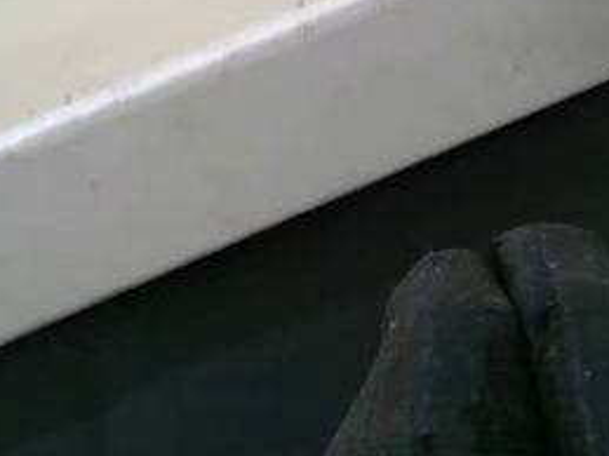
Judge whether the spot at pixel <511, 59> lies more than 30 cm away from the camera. no
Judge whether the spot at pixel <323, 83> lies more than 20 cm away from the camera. no
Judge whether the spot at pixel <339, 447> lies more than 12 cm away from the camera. no
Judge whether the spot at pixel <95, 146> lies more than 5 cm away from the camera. yes
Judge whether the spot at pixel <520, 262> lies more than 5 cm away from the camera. yes
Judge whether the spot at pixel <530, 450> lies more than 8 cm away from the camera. no
